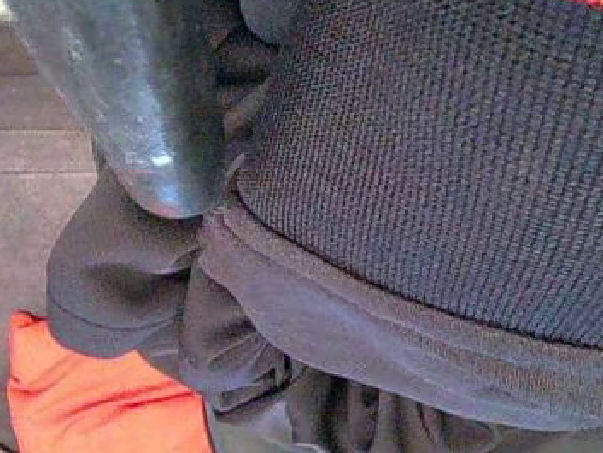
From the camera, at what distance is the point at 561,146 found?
2.67 inches

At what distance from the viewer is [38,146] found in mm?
618

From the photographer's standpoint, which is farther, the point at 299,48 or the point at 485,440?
the point at 485,440

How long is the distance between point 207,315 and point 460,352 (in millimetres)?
86

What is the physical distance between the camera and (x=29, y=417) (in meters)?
0.687

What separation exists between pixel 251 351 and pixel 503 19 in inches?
5.33

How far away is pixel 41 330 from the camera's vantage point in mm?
653

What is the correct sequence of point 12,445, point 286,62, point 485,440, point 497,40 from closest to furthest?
point 497,40
point 286,62
point 485,440
point 12,445

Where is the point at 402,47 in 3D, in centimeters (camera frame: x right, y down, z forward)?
(1.1, -1.9, 7.4)

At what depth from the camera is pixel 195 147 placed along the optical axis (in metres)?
0.083

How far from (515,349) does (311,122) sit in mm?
38

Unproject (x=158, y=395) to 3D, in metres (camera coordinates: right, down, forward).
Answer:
(-0.142, 0.168, 0.669)

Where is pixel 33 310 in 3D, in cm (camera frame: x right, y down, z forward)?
(-26.5, 8.3, 67.1)

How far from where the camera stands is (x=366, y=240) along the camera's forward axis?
8.4 centimetres

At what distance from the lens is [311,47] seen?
84 millimetres

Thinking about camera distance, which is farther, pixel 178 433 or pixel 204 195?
pixel 178 433

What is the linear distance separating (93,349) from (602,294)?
136 millimetres

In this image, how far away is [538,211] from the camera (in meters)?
0.071

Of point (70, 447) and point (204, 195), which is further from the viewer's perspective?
point (70, 447)

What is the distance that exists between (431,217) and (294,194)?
20 mm

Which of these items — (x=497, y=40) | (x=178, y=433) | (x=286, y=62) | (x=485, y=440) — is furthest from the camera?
(x=178, y=433)

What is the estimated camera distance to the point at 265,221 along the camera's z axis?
9.5 centimetres
